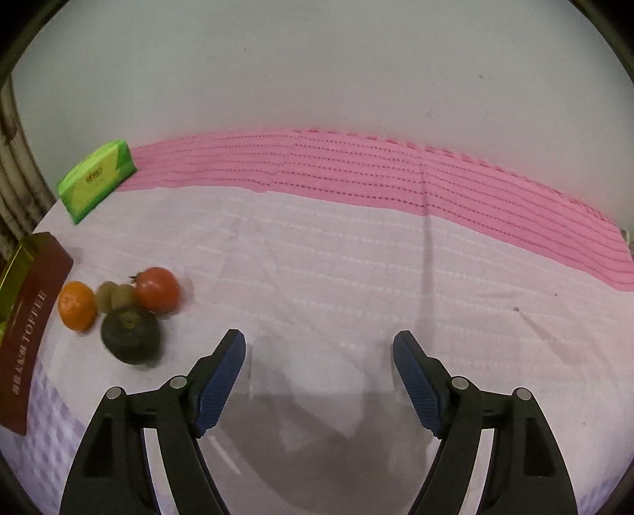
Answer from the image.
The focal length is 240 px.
distance from the red tomato at pixel (x=158, y=289) to the dark avocado at pixel (x=130, y=334) is roughly 35 mm
In the real scene, pixel (x=393, y=310) and pixel (x=185, y=232) are separated by 179 mm, point to point.
The z-distance from the camera to the dark avocado at pixel (x=130, y=334) is 107 mm.
